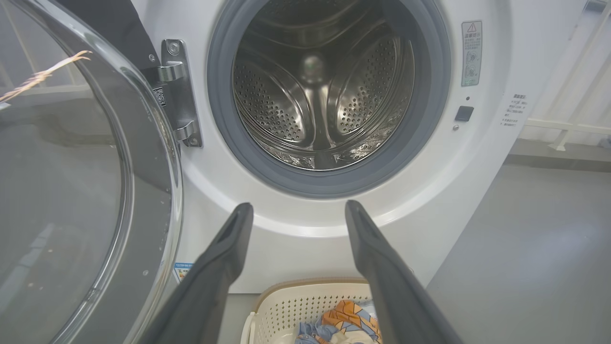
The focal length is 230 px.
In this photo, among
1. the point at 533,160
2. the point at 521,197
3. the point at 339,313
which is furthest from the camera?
the point at 533,160

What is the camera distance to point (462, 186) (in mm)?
392

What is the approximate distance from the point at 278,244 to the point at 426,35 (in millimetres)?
402

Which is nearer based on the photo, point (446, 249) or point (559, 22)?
point (559, 22)

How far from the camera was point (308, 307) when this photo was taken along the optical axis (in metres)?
0.480

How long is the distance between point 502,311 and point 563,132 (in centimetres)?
121.9

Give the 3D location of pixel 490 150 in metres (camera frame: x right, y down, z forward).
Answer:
(0.285, -0.022, 0.355)

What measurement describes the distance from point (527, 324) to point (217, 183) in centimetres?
76.5

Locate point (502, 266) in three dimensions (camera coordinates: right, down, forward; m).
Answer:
(0.575, 0.295, 0.667)

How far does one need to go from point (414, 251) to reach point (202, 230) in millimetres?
413

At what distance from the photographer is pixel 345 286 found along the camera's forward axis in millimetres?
468

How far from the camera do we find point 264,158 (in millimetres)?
382

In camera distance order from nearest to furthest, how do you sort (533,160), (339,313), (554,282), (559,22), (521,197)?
(559,22), (339,313), (554,282), (521,197), (533,160)

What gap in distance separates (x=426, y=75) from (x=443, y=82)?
0.081 feet

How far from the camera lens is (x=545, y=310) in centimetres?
55.4

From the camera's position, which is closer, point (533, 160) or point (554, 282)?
point (554, 282)

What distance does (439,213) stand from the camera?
42.3 cm

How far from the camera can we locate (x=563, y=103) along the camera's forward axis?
1.143 meters

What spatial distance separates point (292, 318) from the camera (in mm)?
485

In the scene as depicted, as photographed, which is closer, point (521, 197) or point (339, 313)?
point (339, 313)

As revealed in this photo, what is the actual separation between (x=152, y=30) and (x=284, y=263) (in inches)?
17.20

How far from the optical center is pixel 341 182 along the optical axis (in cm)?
41.2

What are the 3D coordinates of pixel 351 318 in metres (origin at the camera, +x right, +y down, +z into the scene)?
(0.086, 0.284, 0.435)
